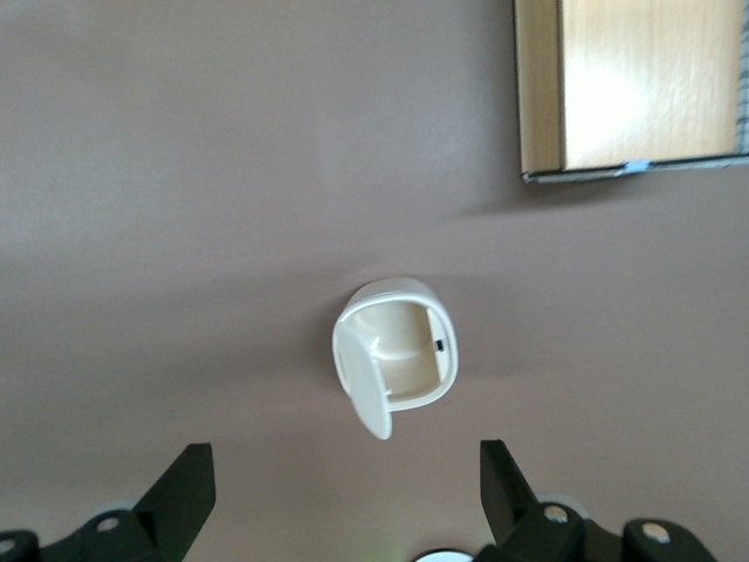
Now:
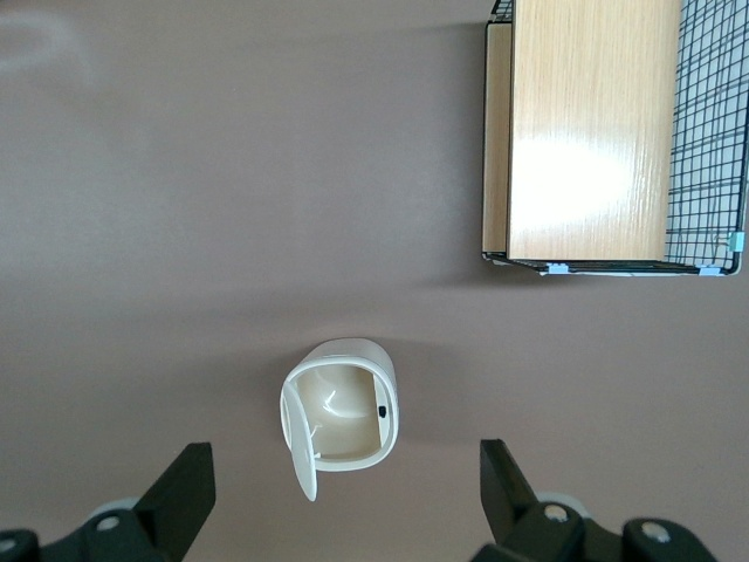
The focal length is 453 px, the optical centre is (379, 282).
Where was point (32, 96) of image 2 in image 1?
[18, 52]
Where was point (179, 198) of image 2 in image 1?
[194, 149]
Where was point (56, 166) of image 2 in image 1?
[58, 129]
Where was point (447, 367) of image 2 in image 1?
[493, 298]
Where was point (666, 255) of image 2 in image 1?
[737, 148]
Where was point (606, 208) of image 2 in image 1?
[670, 102]
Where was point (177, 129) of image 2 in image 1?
[182, 73]
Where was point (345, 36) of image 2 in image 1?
out of view
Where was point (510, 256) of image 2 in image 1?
[566, 167]
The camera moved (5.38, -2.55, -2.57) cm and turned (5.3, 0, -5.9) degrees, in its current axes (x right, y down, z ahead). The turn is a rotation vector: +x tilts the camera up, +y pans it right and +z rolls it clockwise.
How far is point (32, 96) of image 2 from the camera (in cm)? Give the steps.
Same point in image 1: (18, 52)
Lens distortion: small
Without the rotation = (18, 52) rotated by (-5.3, 0, 5.9) degrees = (56, 69)
Parallax in y = 69 - 96 = -27 px
Pixels from centre = 69 - 282 = -213 px
Depth = (focal length * move down - pixels from centre * move ahead) / parallax = (453 * (-2.55) - (-213) * (-2.57)) / (-27) = (-1155.15 - 547.41) / (-27) = -1702.56 / (-27) = 63.1 cm
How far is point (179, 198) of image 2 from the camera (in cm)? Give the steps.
Same point in image 1: (194, 149)
Lens distortion: small
Without the rotation = (194, 149) rotated by (-5.3, 0, 5.9) degrees = (211, 176)
Parallax in x = 211 - 179 = 32 px
Pixels from centre = 211 - 379 = -168 px
Depth = (focal length * move right - pixels from centre * move ahead) / parallax = (453 * 5.38 - (-168) * (-2.57)) / 32 = (2437.14 - 431.76) / 32 = 2005.38 / 32 = 62.7 cm
